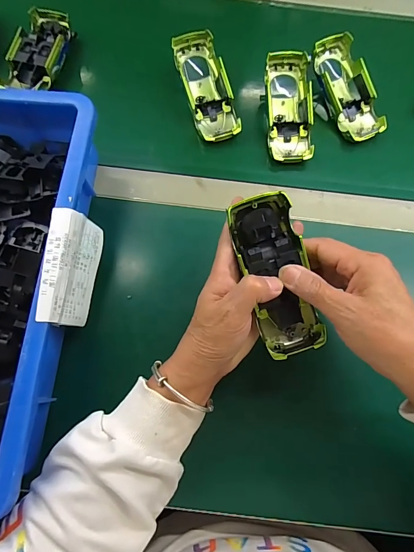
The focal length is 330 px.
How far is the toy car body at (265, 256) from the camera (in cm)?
27.5
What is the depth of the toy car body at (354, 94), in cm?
42.3
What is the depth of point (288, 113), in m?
0.388
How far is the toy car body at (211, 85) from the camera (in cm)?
41.8
